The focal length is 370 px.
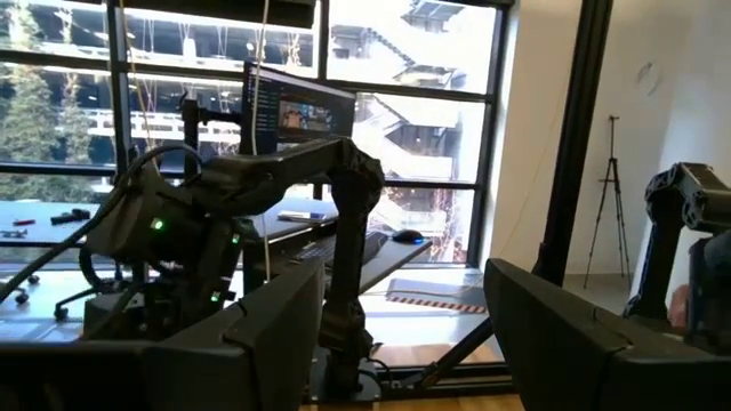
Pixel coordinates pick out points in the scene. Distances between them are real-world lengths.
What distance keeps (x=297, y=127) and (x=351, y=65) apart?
216.7cm

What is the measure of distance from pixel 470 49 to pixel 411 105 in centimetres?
71.9

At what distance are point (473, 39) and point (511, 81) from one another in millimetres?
562

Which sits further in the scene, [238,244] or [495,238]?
[495,238]

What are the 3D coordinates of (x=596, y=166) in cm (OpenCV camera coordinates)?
(201.5, -38.1, 324.6)

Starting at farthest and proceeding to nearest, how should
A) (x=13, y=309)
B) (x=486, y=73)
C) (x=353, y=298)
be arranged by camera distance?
(x=486, y=73), (x=13, y=309), (x=353, y=298)

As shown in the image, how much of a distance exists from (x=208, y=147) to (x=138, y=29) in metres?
1.004

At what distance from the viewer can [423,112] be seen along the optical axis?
337.6 centimetres

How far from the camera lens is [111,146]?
293.1cm

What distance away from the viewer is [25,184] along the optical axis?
287.2 cm

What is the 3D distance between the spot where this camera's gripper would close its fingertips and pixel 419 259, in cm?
361.6

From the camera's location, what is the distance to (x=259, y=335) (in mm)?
62

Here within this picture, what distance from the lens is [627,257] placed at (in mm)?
3365

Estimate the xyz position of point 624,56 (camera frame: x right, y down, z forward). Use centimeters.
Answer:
(201.5, -120.7, 288.8)

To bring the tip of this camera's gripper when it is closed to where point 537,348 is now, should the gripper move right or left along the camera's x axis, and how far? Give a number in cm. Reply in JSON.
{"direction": "right", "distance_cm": 2.5}

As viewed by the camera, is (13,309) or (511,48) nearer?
(13,309)

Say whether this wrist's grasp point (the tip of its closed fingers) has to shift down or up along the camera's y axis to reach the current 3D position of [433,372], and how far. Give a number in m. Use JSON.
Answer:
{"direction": "down", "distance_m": 0.278}

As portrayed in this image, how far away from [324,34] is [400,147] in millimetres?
1159

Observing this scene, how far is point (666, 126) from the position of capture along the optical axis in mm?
2926

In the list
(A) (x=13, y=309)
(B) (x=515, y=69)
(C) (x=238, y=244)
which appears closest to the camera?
(C) (x=238, y=244)

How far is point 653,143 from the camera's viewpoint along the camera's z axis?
2999mm

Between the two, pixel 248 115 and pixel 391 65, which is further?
pixel 391 65

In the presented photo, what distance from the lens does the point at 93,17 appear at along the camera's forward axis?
2700 mm

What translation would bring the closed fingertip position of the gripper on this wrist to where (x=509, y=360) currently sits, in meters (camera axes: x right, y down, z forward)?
(0.024, 0.018, -0.020)

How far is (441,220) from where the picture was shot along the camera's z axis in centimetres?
358.0

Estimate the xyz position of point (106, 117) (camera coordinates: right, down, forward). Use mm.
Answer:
(-2071, -728, 2887)

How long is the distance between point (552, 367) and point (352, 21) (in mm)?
3446
